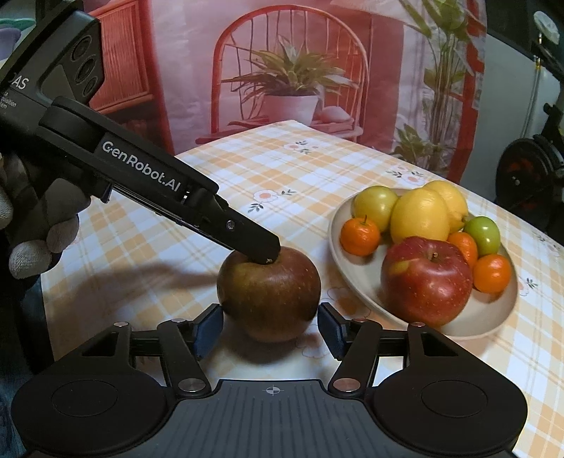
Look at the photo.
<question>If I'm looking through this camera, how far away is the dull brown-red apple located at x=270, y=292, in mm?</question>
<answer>Roughly 125 mm.</answer>
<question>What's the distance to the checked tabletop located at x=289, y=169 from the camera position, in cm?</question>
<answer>I'd say 37.2 cm.</answer>
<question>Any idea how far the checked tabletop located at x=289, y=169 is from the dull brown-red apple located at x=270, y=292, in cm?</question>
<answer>About 28.2 cm apart.</answer>
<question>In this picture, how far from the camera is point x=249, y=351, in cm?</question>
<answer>I'd estimate 16.8 cm.</answer>
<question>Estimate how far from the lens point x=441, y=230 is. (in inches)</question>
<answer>Roughly 7.2 in from the viewpoint.</answer>
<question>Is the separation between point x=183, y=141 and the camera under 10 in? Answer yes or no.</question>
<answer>no</answer>
